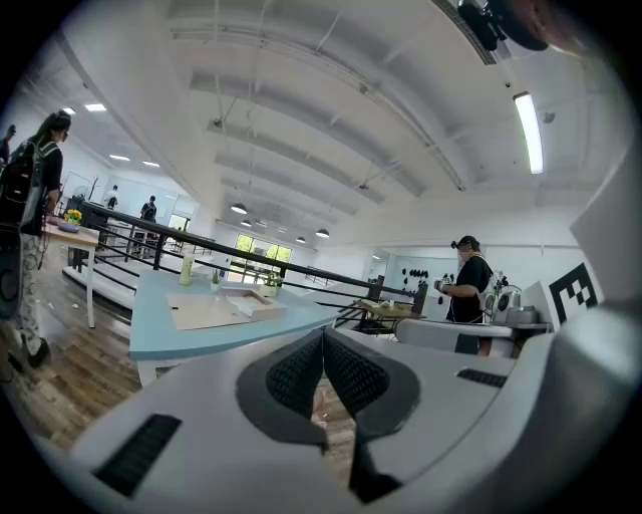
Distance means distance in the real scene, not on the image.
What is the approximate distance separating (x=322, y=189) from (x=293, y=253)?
3089 mm

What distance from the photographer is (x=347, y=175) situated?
13.320 ft

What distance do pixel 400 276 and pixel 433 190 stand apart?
3.50 m

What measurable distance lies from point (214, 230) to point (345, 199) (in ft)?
19.00

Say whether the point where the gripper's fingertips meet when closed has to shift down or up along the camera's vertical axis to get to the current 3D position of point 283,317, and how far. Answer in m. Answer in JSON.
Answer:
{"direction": "down", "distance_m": 0.270}

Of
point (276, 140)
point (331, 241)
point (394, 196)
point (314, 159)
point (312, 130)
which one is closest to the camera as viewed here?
point (312, 130)

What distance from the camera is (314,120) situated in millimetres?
2283

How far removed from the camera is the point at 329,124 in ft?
7.80

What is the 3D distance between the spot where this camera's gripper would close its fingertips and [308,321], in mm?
790

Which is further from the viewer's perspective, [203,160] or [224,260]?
[224,260]

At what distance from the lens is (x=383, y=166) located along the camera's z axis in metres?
3.02

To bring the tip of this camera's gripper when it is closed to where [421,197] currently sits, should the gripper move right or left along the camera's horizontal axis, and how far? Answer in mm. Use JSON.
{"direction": "right", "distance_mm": 2821}

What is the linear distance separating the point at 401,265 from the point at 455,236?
9.812ft

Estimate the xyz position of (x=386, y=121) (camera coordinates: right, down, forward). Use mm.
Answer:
(1125, -2387, 2020)

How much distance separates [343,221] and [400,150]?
4300 millimetres

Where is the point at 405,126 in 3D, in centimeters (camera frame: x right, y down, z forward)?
(128.3, -202.3, 173.7)

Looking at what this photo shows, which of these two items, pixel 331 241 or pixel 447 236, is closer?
pixel 447 236

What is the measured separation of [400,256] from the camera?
593.0 centimetres

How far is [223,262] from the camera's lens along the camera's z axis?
7.54 m

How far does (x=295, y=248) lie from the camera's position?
687.8 cm

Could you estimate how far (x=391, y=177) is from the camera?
10.486 ft

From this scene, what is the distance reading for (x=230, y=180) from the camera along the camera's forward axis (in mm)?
5217

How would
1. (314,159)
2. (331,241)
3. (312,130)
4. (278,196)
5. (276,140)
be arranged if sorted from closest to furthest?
1. (312,130)
2. (276,140)
3. (314,159)
4. (278,196)
5. (331,241)

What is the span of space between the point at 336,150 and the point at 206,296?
12.564 feet

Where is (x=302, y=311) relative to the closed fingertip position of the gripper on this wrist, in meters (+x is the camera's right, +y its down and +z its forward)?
(-0.142, 0.307, 0.878)

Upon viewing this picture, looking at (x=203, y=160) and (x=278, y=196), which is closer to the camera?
(x=203, y=160)

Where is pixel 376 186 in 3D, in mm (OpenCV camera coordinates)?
(1612, -2139, 4139)
